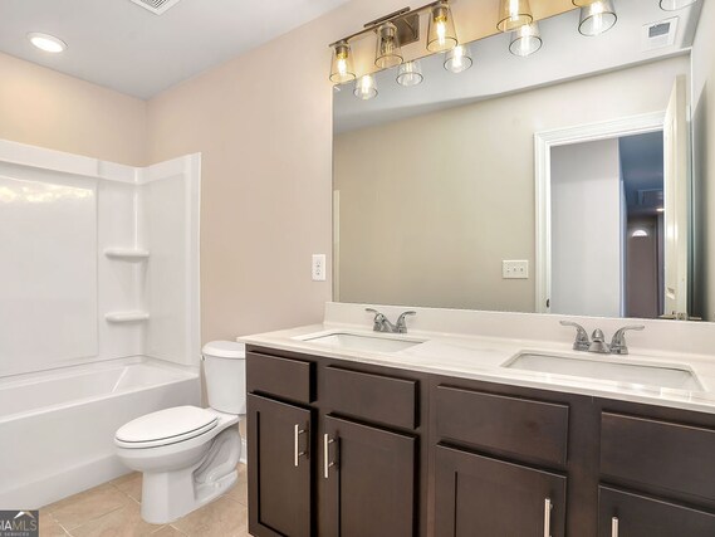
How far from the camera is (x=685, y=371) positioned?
1.16m

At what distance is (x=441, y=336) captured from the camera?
168cm

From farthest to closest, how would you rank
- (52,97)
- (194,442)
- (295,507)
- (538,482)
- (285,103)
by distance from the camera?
(52,97), (285,103), (194,442), (295,507), (538,482)

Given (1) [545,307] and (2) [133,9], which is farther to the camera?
(2) [133,9]

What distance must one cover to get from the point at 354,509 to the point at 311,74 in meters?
1.98

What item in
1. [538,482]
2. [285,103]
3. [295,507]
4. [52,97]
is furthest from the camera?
[52,97]

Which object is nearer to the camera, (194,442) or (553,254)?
(553,254)

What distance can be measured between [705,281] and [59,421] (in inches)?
114

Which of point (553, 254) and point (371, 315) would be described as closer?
point (553, 254)

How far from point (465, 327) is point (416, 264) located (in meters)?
0.36

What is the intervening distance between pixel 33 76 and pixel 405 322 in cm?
280

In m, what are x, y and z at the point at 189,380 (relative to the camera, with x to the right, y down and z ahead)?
(-1.09, 0.73, 2.65)

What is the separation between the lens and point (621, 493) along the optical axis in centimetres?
91

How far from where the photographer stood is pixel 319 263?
209 cm

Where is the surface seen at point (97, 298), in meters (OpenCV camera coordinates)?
(-1.81, 0.21, 2.84)

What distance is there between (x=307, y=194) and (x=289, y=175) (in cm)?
17

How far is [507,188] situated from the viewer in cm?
161

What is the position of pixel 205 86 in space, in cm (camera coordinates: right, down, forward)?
(-100, -120, 269)

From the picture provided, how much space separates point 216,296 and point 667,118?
2.39 m

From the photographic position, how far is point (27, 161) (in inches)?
97.8

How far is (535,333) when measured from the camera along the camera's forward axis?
150cm

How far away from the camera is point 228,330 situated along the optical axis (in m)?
2.53

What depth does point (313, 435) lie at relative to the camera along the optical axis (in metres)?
1.45
